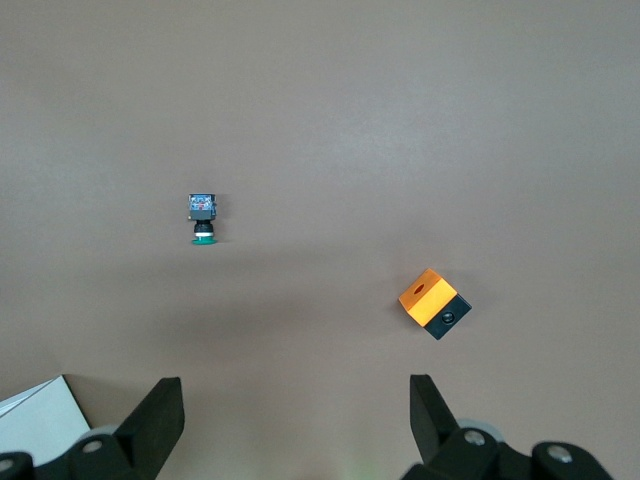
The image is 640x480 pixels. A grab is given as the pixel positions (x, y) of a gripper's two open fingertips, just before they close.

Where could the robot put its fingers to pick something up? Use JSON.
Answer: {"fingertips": [[188, 220], [226, 212]]}

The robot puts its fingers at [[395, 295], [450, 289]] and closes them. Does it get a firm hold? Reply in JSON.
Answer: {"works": false, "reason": "finger_hits_object"}

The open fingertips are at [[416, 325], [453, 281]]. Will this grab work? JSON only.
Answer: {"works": true}

